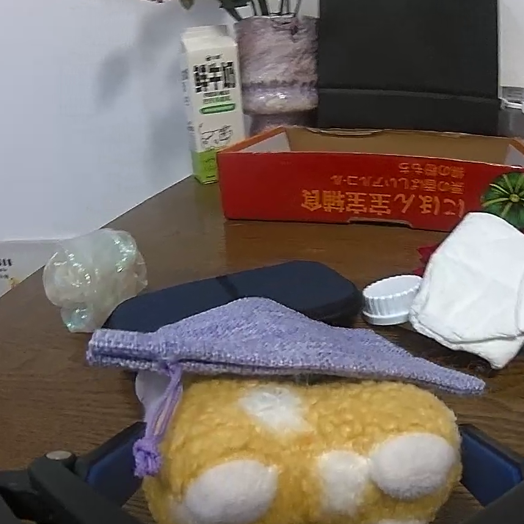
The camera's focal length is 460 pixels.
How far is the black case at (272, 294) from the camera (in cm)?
27.4
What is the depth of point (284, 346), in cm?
13.5
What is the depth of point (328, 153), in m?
0.40
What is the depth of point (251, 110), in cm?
60.9
